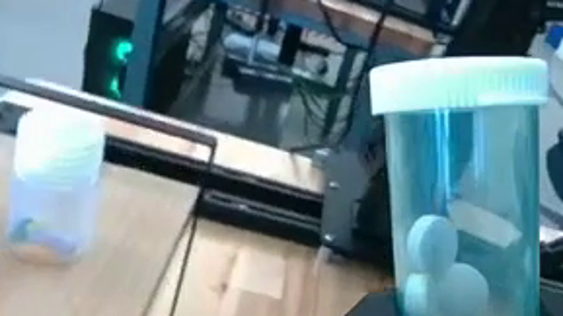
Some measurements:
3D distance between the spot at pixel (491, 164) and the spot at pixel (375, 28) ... 157 centimetres
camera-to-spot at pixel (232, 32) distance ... 306 centimetres
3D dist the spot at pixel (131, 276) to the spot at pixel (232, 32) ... 282 centimetres
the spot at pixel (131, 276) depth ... 31 centimetres
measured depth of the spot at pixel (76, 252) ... 31 centimetres
